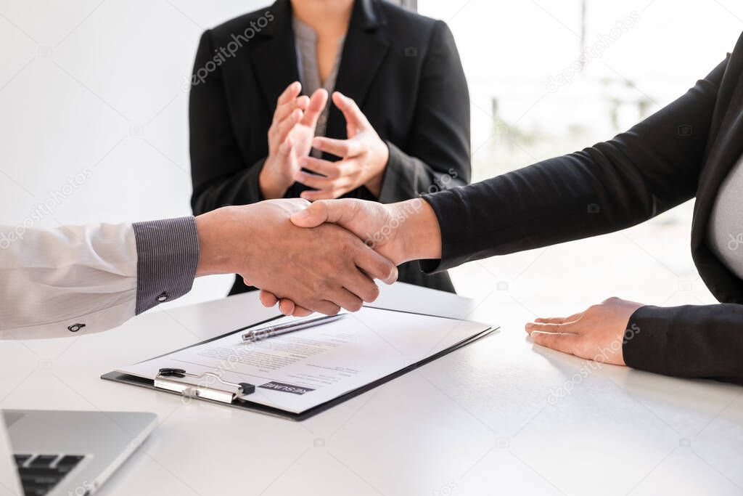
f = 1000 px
In this picture, how far from the camera is the black clipboard (cm)? A rough figure will do. Answer in JSON. Answer: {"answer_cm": 76}
Depth reading at the striped shirt cuff (cm)? A rough figure will do. Answer in JSON. Answer: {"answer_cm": 91}
Longest side of the black clipboard — how long (cm)? A rough figure will do. Answer in JSON. Answer: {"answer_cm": 31}
Of the silver pen and the clipboard clip, which lies nearer to the camera? Answer in JSON. Answer: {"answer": "clipboard clip"}
The striped shirt cuff less wide than 2 centimeters? Answer in JSON. Answer: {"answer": false}
How far is the striped shirt cuff at (x=165, y=260) to the silver pen at (x=286, y=328) (cm)? A rough figure will do. Answer in JSON. Answer: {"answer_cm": 13}
